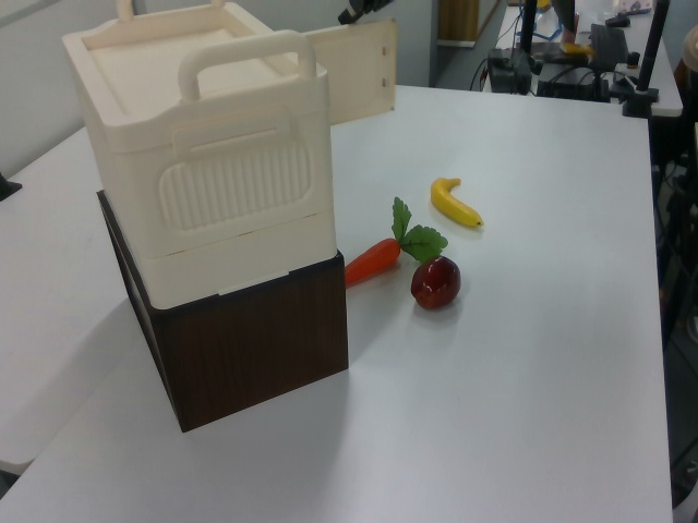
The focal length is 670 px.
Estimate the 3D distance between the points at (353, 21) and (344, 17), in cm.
1.7
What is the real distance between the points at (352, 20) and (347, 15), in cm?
1.1
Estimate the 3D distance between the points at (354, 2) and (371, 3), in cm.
2.5
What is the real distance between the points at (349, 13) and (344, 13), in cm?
1.0
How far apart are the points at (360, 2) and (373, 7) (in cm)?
5.1
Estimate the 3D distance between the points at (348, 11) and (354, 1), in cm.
3.2
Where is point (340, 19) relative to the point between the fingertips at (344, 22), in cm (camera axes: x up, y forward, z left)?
0.3, -0.6, 0.5
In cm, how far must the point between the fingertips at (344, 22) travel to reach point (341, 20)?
1.3
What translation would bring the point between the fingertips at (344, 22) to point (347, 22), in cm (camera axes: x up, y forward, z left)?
-0.4, -1.1, -0.5
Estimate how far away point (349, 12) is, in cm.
104.1
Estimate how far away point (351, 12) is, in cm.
103.8
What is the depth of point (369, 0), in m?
1.013
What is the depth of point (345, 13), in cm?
104.5
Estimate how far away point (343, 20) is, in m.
1.052
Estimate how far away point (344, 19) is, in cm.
104.9
